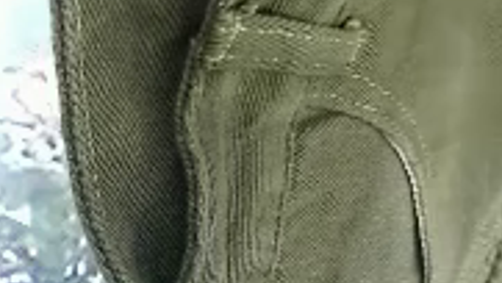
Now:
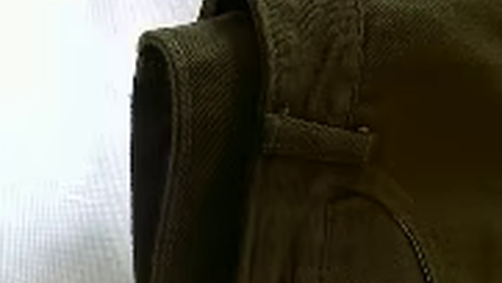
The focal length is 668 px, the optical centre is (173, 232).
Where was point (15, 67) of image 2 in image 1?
out of view
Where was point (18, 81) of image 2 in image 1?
out of view
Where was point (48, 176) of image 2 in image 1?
out of view
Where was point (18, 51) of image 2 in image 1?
out of view
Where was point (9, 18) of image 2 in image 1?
out of view
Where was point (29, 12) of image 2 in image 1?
out of view
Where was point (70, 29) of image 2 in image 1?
out of view
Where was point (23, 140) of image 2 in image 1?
out of view
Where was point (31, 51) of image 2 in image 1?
out of view
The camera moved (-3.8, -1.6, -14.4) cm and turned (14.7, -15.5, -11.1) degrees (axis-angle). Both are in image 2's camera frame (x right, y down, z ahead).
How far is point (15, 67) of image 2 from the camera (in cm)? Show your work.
Same point in image 1: out of view, so can't triangulate
Depth ≈ 23.4 cm
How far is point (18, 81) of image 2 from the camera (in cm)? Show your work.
Same point in image 1: out of view, so can't triangulate
Depth ≈ 23.5 cm
